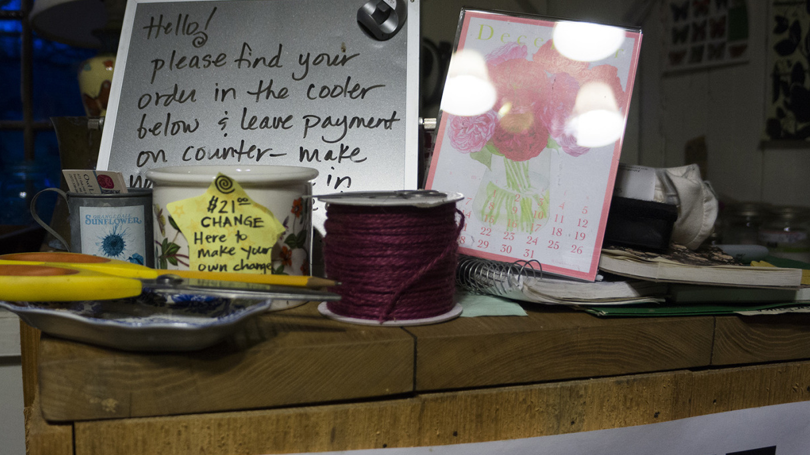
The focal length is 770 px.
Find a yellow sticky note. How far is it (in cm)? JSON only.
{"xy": [226, 229], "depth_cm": 46.3}
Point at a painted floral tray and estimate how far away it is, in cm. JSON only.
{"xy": [142, 319], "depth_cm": 41.5}
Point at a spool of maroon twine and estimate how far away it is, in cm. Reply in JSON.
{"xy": [393, 260], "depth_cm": 44.7}
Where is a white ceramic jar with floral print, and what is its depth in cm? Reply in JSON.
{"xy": [258, 188], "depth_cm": 46.5}
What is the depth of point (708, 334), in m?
0.480
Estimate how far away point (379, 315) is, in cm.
46.0
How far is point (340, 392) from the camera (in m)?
0.439
